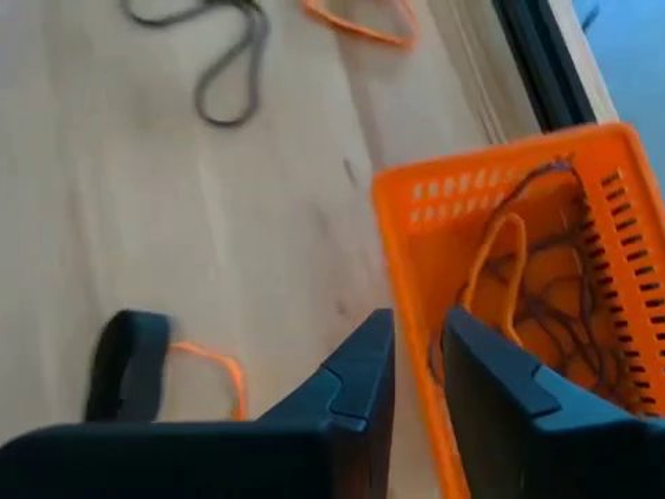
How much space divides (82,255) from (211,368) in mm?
89

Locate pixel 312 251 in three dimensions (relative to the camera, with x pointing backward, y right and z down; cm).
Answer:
(-23.2, -0.9, 0.1)

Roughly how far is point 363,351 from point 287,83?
208 millimetres

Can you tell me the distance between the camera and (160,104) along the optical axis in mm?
256

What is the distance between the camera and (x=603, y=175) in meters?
0.187

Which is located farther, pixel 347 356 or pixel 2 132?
pixel 2 132

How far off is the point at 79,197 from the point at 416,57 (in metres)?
0.196

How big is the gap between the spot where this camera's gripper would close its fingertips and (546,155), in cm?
11.8

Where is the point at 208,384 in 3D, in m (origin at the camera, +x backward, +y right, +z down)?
(-0.223, -0.059, 0.065)

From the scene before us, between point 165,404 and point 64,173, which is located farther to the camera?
point 64,173

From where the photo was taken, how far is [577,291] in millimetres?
210

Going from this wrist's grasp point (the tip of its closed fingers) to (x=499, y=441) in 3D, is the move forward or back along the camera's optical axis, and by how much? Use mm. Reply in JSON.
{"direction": "back", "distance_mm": 41}

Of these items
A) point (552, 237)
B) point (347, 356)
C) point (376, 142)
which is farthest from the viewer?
point (376, 142)

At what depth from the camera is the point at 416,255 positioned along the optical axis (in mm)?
222

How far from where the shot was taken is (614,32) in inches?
46.40

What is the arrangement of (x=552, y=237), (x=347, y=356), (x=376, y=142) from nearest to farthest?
(x=347, y=356)
(x=552, y=237)
(x=376, y=142)

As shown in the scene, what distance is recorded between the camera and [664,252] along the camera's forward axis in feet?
0.540

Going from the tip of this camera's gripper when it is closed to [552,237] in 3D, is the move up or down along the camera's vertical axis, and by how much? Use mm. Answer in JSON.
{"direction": "up", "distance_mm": 24}

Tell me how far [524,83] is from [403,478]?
215 mm

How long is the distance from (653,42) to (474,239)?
4.534 ft

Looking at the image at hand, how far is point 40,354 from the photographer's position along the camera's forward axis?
0.763 ft

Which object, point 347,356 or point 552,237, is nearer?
point 347,356

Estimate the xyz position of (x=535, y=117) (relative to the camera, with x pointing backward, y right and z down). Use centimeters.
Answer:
(-23.6, 11.2, -7.3)

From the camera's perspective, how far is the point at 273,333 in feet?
0.738

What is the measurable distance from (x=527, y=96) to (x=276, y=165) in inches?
5.64

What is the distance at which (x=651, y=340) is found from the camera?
0.587 ft

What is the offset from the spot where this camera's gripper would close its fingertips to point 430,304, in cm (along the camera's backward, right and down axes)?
(-11.0, 2.6, 0.9)
